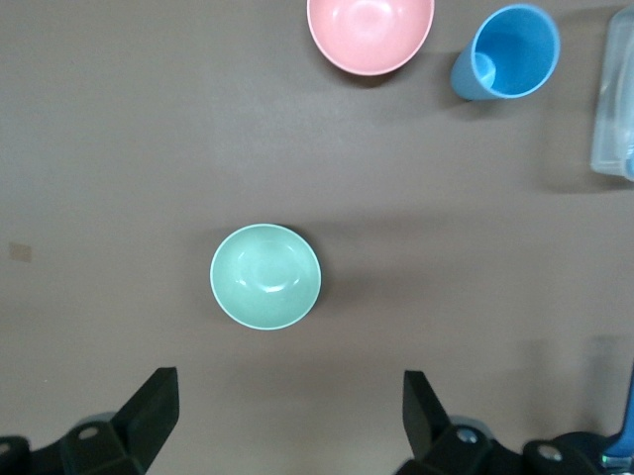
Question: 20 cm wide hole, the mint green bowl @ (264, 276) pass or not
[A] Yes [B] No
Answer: A

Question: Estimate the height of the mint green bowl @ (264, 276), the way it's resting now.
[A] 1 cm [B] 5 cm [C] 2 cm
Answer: B

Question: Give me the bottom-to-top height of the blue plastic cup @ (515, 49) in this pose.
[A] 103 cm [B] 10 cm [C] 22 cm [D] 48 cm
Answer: B

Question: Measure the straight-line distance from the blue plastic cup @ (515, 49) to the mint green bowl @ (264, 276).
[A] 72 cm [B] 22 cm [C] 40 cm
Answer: C

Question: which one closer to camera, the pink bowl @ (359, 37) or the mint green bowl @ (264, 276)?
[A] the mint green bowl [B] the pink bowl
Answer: B

